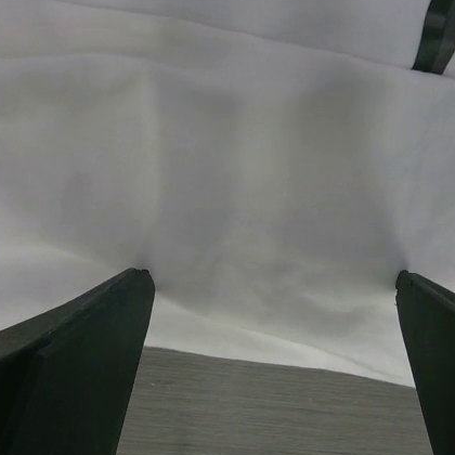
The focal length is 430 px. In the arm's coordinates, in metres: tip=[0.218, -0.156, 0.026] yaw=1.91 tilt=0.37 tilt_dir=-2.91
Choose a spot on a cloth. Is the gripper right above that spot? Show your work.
Cloth: pixel (275, 174)
Where the gripper would land: (271, 258)
Offset right in the image ~ 0.002 m
Offset up in the image ~ 0.034 m
Image right, in the arm's axes = (cos(yaw), sin(yaw)) = (cos(1.91), sin(1.91)) = (-0.333, 0.943)
Image up, in the arm's axes = (-sin(yaw), cos(yaw)) = (-0.943, -0.333)
Move = offset right * image right + offset up * image up = 0.002 * (-0.333, 0.943) + 0.034 * (-0.943, -0.333) = (-0.033, -0.009) m
New position = tip + move = (0.218, -0.156) + (-0.033, -0.009) = (0.185, -0.165) m
Length of the move = sqrt((-0.033)**2 + (-0.009)**2) = 0.034 m
Lined up (within 0.02 m)? 0.034 >= 0.02, so no
